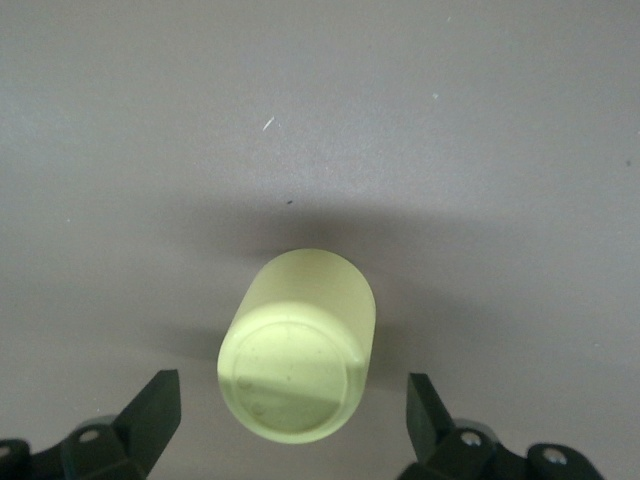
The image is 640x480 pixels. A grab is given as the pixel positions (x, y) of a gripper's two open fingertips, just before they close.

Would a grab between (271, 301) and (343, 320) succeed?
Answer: No

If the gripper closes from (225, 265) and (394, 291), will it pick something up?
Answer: No

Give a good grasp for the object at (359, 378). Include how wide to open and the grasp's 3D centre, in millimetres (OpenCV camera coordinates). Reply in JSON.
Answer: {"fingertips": [[215, 310], [387, 363]], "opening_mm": 79, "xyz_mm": [-9, 42, 170]}

